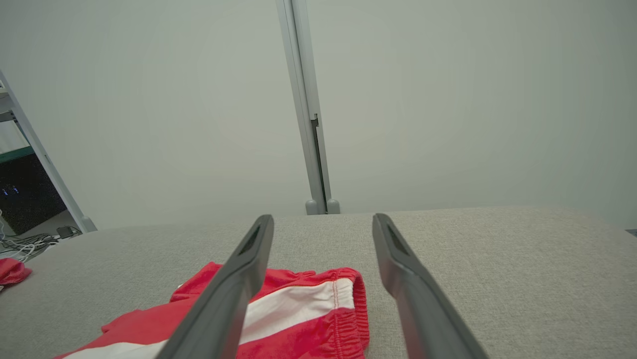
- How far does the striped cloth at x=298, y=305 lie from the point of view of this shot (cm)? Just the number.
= 18.5
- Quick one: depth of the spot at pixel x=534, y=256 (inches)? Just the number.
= 10.7
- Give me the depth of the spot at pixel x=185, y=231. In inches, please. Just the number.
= 17.9
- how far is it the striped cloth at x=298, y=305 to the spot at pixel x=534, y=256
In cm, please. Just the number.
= 27.4
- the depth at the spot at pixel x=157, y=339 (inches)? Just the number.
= 7.1
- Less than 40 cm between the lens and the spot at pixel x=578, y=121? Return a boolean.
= False
